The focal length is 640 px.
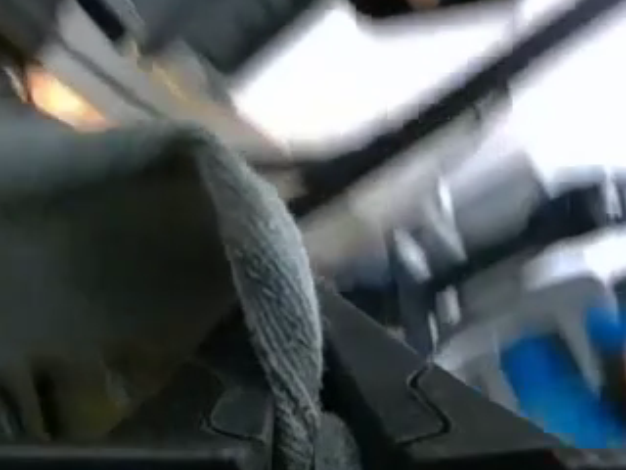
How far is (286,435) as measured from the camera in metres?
0.070

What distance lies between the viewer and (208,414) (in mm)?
66

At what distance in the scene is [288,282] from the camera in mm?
84

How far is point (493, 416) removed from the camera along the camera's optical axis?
0.215ft

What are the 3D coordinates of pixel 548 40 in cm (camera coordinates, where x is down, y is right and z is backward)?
(-18.2, 21.6, -62.2)

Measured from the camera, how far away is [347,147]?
2.268 feet

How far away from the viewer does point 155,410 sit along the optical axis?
63 millimetres

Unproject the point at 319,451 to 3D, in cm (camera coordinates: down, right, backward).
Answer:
(2.3, 0.0, -7.1)

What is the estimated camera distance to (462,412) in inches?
2.58

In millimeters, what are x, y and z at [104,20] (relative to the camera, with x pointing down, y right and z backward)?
(-321, -311, -894)

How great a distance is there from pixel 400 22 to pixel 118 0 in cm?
79.1

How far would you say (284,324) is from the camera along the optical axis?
0.261ft

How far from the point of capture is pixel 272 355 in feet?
0.249

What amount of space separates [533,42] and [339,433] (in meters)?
0.625
